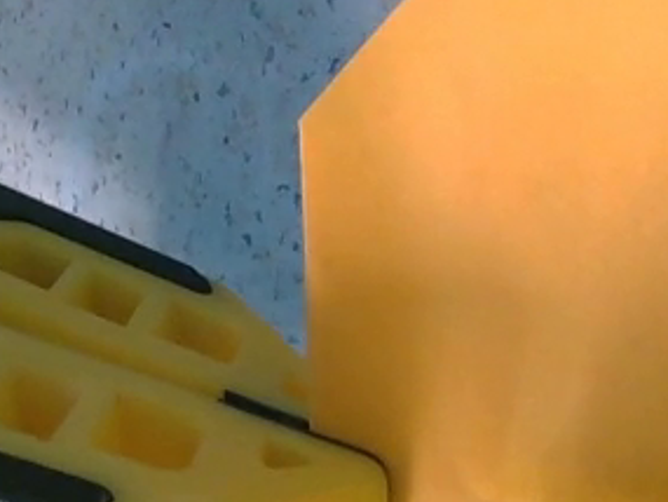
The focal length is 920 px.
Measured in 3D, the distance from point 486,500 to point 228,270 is 0.077 m.
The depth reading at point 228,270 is 0.163 m.
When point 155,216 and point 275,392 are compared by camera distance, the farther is point 155,216.
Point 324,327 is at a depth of 0.106 m.
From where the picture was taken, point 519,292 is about 0.092 m away.
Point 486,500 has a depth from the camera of 0.099 m.
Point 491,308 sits 0.094 m from the camera.
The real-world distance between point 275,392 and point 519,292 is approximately 0.034 m.
